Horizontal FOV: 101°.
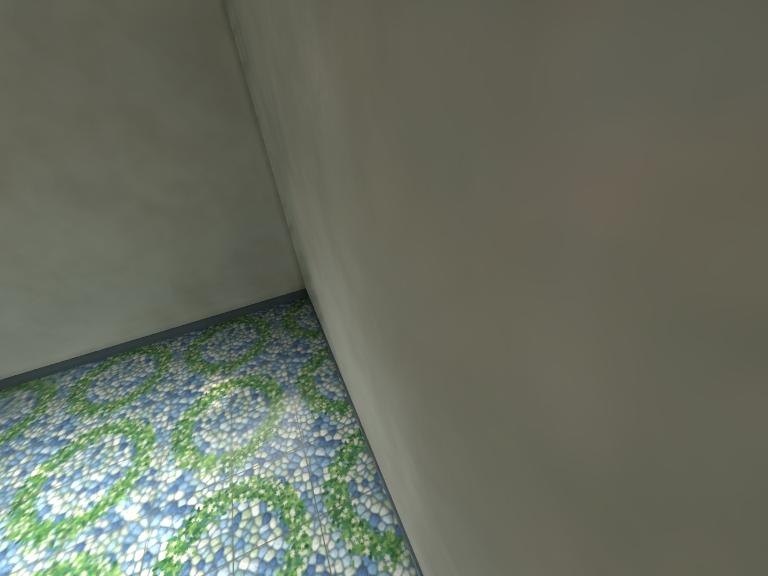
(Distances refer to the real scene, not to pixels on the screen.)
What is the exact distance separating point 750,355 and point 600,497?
154 mm

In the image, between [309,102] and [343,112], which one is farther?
[309,102]

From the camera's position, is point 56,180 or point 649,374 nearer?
point 649,374

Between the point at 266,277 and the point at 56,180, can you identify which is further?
the point at 266,277

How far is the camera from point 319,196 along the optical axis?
0.889 metres

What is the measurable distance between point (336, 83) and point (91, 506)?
2.431 m

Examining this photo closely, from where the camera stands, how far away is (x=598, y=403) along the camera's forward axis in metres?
0.196

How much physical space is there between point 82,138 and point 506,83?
278.4cm

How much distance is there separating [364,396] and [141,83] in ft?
7.656

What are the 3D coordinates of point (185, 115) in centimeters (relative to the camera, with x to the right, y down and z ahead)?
(-133.5, -116.0, 212.5)

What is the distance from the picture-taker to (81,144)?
6.545 ft

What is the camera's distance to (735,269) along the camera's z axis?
11.8 centimetres

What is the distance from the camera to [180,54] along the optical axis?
1.973 metres

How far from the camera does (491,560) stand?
46.4 centimetres

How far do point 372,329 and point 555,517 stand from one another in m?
0.524

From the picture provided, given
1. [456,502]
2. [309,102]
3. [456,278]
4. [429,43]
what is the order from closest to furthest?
[429,43] < [456,278] < [456,502] < [309,102]

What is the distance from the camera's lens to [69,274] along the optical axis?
2302 mm

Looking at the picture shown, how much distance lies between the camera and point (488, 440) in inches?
13.96

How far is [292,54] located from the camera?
0.678m

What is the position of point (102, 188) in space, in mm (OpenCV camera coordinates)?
(-1906, -674, 2140)

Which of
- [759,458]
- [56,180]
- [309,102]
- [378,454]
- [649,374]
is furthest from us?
[56,180]

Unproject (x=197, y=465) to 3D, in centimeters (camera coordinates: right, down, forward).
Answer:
(-107.6, 102.4, 182.3)

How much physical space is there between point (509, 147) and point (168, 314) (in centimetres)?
319.4
